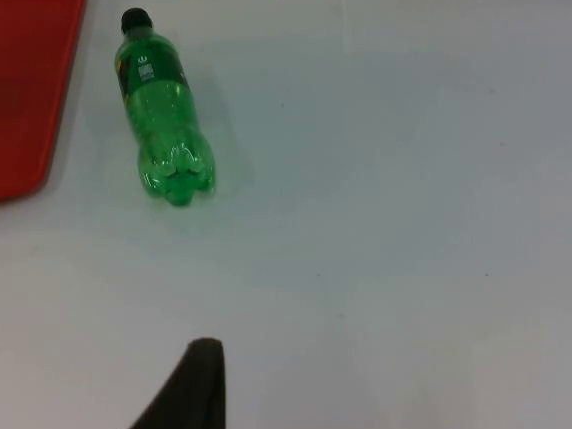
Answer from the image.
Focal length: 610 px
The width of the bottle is 5.6 cm.
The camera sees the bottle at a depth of 47.6 cm.
